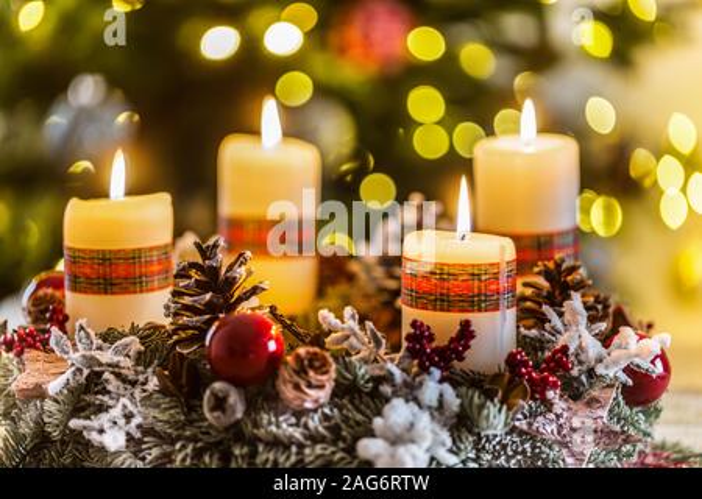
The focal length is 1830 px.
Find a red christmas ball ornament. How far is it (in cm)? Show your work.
Position in the image: (245, 348)
Edge pixels: (208, 357), (281, 340)
Apparent span = sqrt((281 - 208)^2 + (357 - 340)^2) = 75 px
Actual span: about 3.7 cm
Depth = focal length * actual span / apparent span = 1830 * 3.7 / 75 = 90.3 cm
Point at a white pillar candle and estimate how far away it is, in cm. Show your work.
Position in the image: (253, 200)
Edge pixels: (264, 102), (289, 312)
Apparent span = sqrt((289 - 264)^2 + (312 - 102)^2) = 211 px
Actual span: about 13.6 cm
Depth = focal length * actual span / apparent span = 1830 * 13.6 / 211 = 118.0 cm
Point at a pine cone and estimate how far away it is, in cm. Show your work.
Position in the image: (206, 293)
Edge pixels: (173, 343), (242, 251)
Apparent span = sqrt((242 - 173)^2 + (343 - 251)^2) = 115 px
Actual span: about 6.1 cm
Depth = focal length * actual span / apparent span = 1830 * 6.1 / 115 = 97.1 cm
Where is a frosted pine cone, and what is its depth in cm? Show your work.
Position in the image: (306, 378)
Edge pixels: (290, 407), (322, 350)
Apparent span = sqrt((322 - 290)^2 + (407 - 350)^2) = 65 px
Actual span: about 3.2 cm
Depth = focal length * actual span / apparent span = 1830 * 3.2 / 65 = 90.1 cm
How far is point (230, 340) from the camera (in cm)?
89.8
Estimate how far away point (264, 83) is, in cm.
153.2
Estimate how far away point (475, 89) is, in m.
1.562
